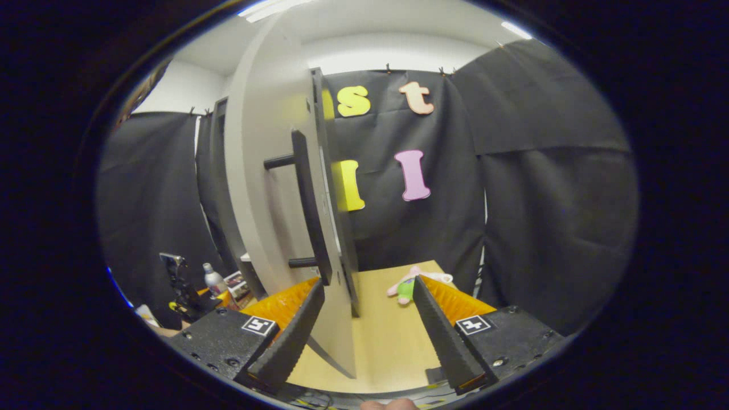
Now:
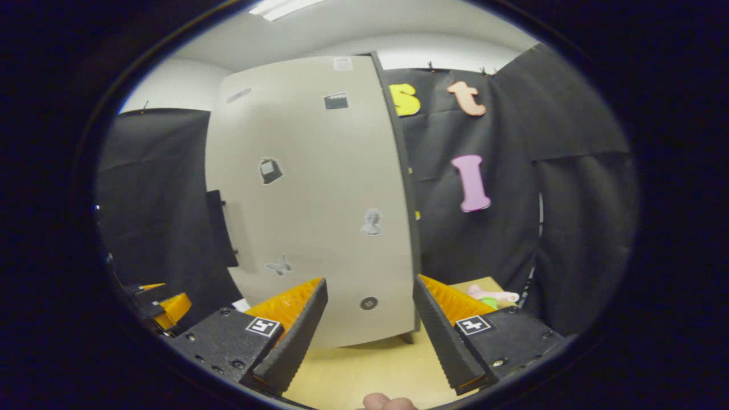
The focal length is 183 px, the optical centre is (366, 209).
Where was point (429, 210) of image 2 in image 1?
[373, 200]
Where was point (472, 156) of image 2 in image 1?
[414, 151]
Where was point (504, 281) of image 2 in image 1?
[451, 265]
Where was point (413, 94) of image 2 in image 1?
[365, 96]
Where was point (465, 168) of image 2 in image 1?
[406, 162]
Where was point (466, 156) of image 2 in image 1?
[408, 151]
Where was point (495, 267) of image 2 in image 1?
[440, 252]
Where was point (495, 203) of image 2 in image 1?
[436, 193]
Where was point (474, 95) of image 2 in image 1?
[424, 95]
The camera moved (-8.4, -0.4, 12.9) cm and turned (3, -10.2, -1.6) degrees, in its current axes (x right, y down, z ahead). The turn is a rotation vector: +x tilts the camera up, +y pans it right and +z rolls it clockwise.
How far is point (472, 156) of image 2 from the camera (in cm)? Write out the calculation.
In image 1: (414, 151)
Lens distortion: too large to triangulate
Depth by eye ≈ 75.9 cm
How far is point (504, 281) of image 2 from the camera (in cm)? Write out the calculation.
In image 1: (451, 265)
Lens distortion: too large to triangulate
Depth by eye ≈ 67.5 cm
